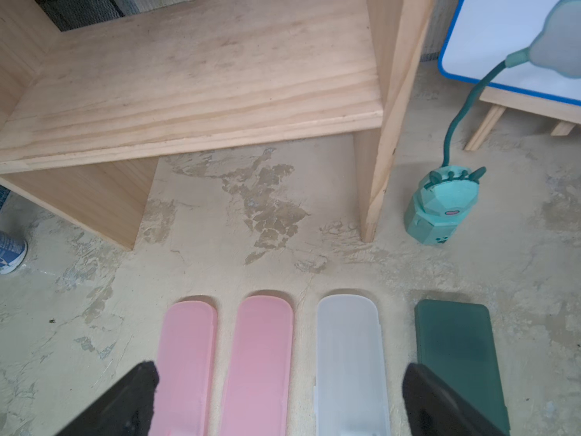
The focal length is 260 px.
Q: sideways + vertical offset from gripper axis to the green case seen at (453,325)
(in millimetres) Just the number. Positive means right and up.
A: 192, -129
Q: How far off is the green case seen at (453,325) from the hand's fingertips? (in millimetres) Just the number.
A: 279
